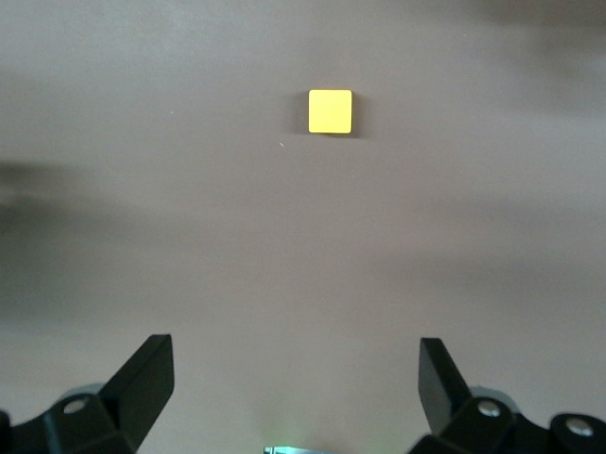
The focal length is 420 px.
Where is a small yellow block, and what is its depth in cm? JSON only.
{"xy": [329, 104], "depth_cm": 48.7}
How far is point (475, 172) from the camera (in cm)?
54.3
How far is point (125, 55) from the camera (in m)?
0.526
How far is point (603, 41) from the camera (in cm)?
50.0
